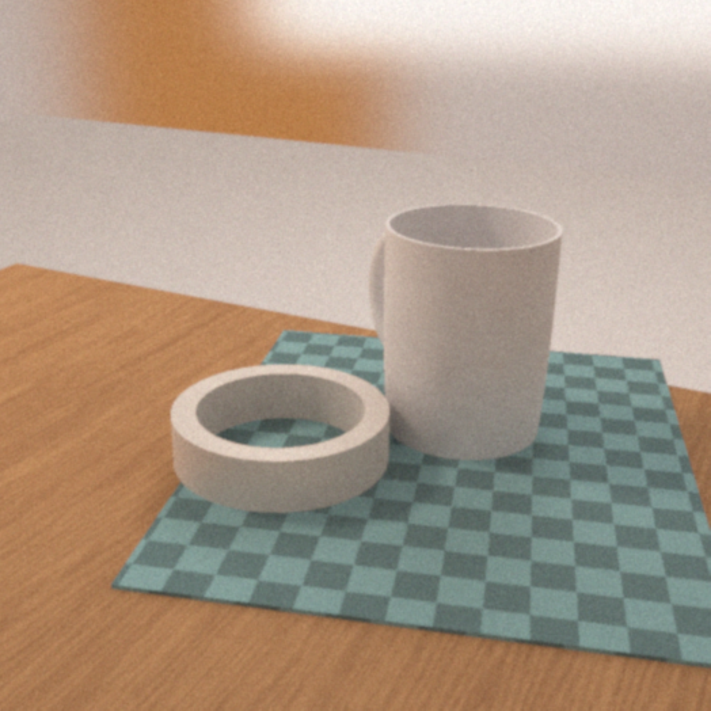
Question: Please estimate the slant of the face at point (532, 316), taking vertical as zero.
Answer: 1°.

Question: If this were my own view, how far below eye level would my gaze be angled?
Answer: 23°.

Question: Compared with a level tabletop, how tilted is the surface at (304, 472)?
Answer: 90°.

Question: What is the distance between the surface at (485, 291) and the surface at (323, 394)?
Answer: 103 millimeters.

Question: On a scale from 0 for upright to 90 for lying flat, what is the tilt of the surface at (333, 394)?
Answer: 0°.

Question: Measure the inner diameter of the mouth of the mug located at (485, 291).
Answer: 75 millimeters.

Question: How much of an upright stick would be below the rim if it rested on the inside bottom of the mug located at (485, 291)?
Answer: 96 millimeters.

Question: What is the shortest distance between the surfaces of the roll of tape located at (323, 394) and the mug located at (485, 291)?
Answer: 6 millimeters.

